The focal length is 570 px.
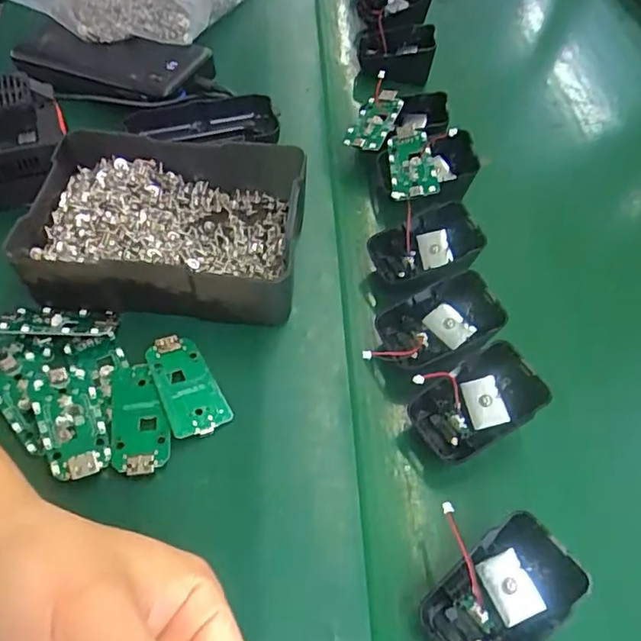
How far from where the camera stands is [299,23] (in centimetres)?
59.9

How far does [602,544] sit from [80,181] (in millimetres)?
1099

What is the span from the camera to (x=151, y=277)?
1.048 ft

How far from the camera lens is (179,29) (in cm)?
47.1

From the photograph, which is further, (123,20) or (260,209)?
(123,20)

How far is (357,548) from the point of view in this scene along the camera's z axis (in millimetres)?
274

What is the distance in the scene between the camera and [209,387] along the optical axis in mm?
316

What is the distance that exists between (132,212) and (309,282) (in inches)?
4.80

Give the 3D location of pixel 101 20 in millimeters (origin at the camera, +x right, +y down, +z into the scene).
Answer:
(-174, -238, 450)

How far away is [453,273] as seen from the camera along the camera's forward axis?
348mm

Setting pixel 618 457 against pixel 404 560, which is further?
pixel 618 457

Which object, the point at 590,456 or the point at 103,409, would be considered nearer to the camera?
the point at 103,409

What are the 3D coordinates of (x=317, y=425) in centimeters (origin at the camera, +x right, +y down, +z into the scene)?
(-0.1, 5.7, 30.9)

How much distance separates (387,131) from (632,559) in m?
0.994

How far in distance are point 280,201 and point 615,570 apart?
3.392ft

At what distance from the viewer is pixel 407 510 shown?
29.6 cm

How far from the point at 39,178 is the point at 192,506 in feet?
0.819

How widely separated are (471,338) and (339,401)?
0.283 feet

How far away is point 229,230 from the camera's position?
0.381m

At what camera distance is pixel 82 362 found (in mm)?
326

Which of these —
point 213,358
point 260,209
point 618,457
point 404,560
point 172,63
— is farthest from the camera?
point 618,457

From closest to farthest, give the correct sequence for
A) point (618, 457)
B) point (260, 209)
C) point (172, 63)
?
point (260, 209) → point (172, 63) → point (618, 457)

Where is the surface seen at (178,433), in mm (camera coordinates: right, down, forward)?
(-74, 59, 296)
